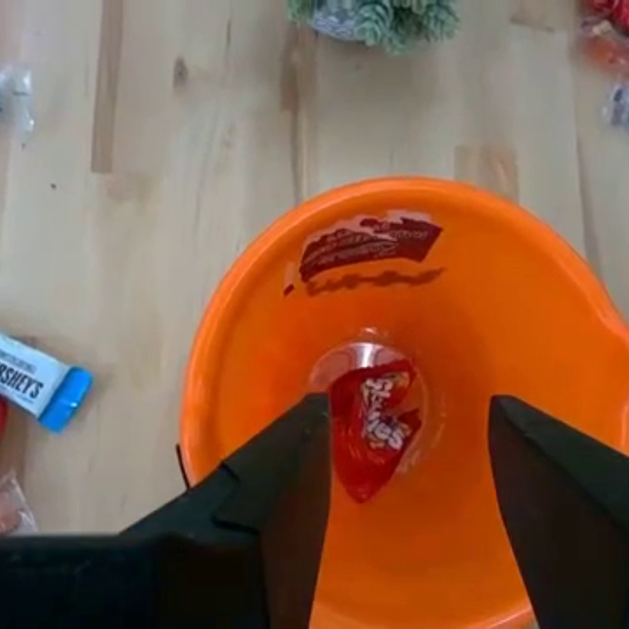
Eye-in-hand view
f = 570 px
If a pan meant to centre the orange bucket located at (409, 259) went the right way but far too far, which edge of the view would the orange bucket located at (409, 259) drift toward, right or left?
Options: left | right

left

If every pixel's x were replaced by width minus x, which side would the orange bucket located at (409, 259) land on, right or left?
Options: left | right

left

